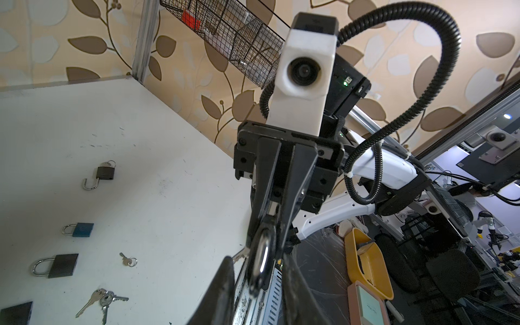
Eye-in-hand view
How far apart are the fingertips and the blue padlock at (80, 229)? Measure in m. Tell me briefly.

0.426 m.

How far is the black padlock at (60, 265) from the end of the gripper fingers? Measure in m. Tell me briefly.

0.404 m away.

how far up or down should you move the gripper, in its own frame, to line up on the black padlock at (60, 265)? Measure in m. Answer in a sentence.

Move the gripper 0.190 m down.

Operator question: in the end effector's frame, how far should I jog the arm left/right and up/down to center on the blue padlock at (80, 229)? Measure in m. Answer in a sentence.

Move 0.337 m left and 0.172 m down.

